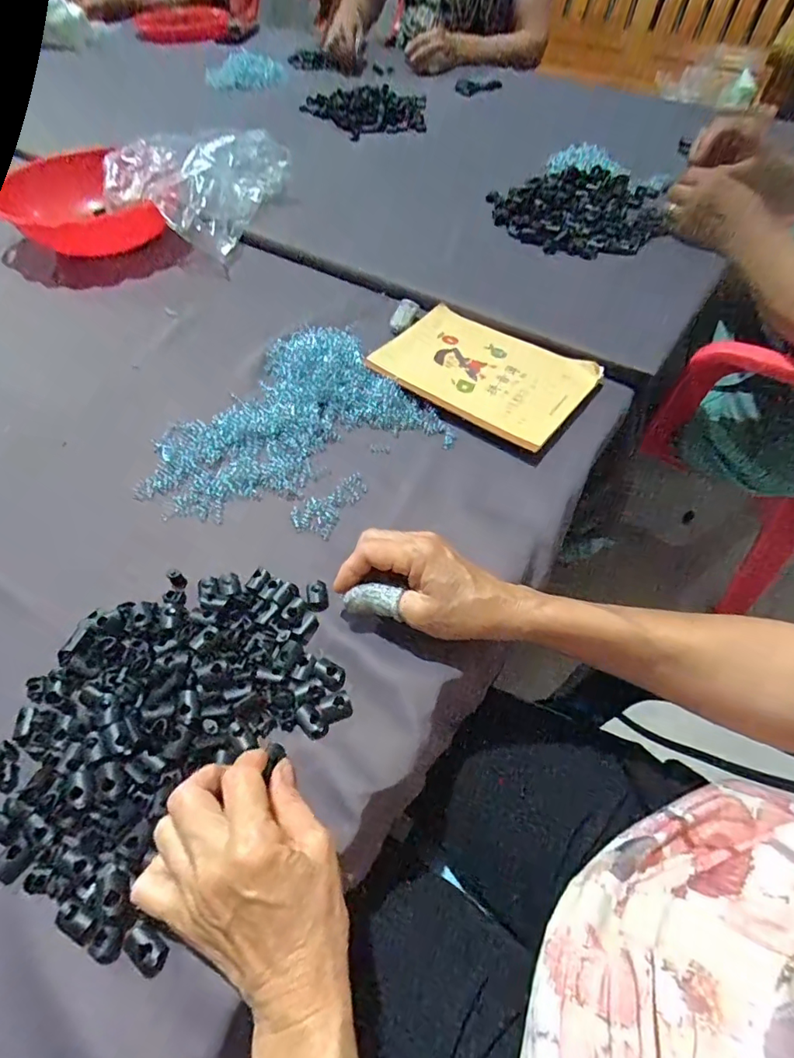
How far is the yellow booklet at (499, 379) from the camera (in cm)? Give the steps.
Edges: (366, 358), (602, 379)
True span ≈ 24.6 cm
Span in pixels = √((602 - 366)² + (379 - 358)²) = 237 px
Focal length ≈ 510 px
Depth = focal length × true span / span in pixels = 510 × 24.6 / 237 = 52.9 cm
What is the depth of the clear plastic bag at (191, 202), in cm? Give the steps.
Edges: (103, 175), (289, 175)
True span ≈ 26.3 cm
Span in pixels = 289 - 103 = 186 px
Depth = focal length × true span / span in pixels = 510 × 26.3 / 186 = 72.1 cm
